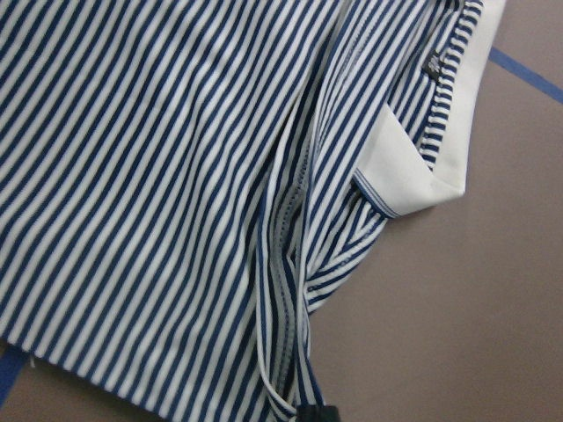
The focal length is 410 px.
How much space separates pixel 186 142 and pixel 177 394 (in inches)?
4.73

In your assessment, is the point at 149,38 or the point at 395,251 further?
the point at 395,251

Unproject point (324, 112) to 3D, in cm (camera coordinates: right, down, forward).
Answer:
(2.2, -5.0, 21.1)

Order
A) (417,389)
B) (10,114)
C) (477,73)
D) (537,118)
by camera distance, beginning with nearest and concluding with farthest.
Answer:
(10,114), (417,389), (477,73), (537,118)

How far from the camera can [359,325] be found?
0.219 meters

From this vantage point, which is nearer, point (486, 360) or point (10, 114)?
point (10, 114)

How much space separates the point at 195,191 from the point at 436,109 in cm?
14.8

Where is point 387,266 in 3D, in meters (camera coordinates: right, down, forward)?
(0.059, 0.032, 0.227)

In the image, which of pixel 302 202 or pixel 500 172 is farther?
pixel 500 172

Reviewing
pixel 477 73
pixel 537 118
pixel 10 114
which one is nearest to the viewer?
pixel 10 114

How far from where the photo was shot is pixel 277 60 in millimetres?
217

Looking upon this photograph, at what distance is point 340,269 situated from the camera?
21.0 cm

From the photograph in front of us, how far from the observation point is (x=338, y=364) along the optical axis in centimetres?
21.3

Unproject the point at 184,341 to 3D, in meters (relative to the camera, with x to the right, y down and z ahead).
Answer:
(-0.046, 0.062, 0.192)

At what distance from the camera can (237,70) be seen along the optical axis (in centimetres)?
21.6

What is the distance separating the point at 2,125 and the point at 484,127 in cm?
26.7

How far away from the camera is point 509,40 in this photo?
10.70 inches

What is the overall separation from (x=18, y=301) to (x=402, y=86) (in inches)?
8.94

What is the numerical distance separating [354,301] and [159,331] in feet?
0.332

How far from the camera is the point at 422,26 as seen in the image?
244mm

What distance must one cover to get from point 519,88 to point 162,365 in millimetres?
273

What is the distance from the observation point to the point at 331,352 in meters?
0.213

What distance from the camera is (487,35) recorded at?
0.832 feet
